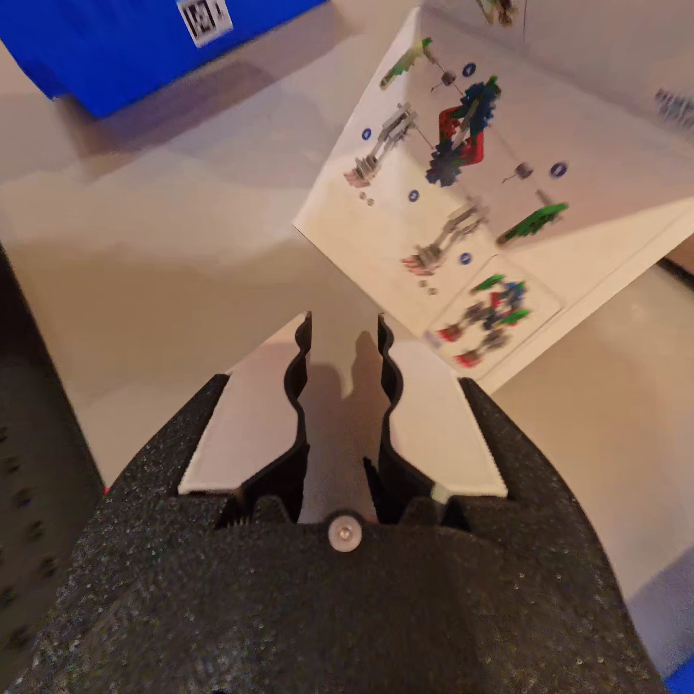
The surface at (34,640) and the surface at (678,123): which one is nearer to the camera?
The surface at (678,123).

The surface at (236,455) and the surface at (84,60): which one is nearer to the camera?
The surface at (236,455).

The surface at (433,552) and the surface at (13,604): which one is nearer to the camera?
The surface at (433,552).

Could you estimate how far the surface at (548,402) is from the camera, in m?
0.181 m.

dist the surface at (13,604) to the surface at (236,455), in m?
0.205 m.

Distance from the surface at (548,402) to the surface at (34,640), in m?
0.308 m.

